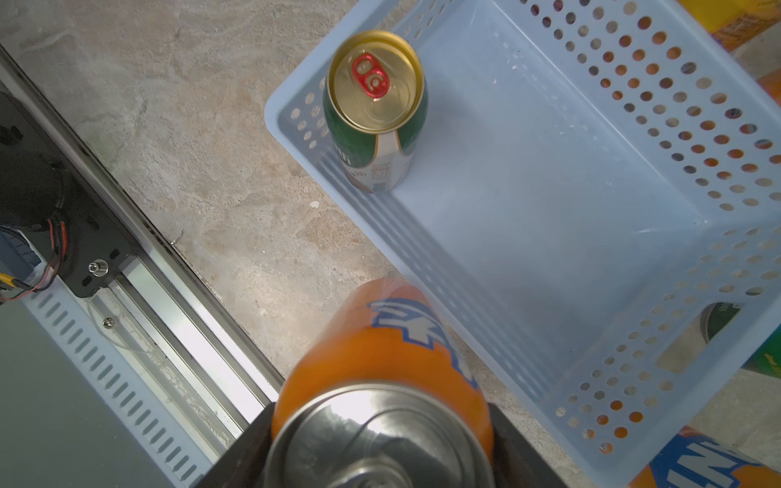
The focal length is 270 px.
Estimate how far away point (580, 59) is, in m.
0.251
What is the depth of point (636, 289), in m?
0.262
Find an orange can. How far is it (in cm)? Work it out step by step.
Position in the image: (380, 338)
Endpoints: (284, 383), (476, 383)
Apparent span = 476 - 284 = 192 px
Physical span ≈ 5.4 cm
Distance = focal length × physical span / apparent span = 270 × 5.4 / 192 = 7.6 cm
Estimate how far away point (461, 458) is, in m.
0.066
